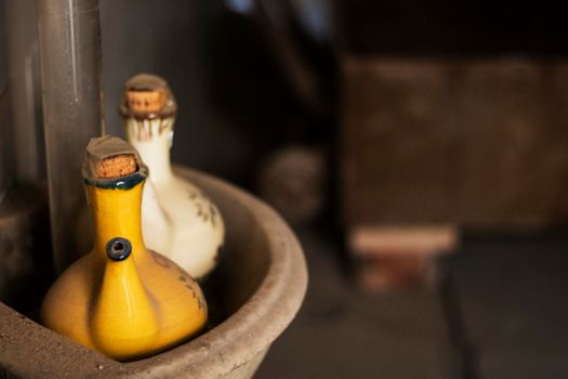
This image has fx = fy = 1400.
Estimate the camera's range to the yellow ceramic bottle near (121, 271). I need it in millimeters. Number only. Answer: 1086
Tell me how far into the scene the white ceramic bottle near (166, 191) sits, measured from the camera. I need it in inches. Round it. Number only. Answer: 50
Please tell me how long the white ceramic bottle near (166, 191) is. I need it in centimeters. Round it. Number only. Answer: 19
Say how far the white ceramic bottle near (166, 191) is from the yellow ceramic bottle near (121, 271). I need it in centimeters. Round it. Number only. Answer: 20
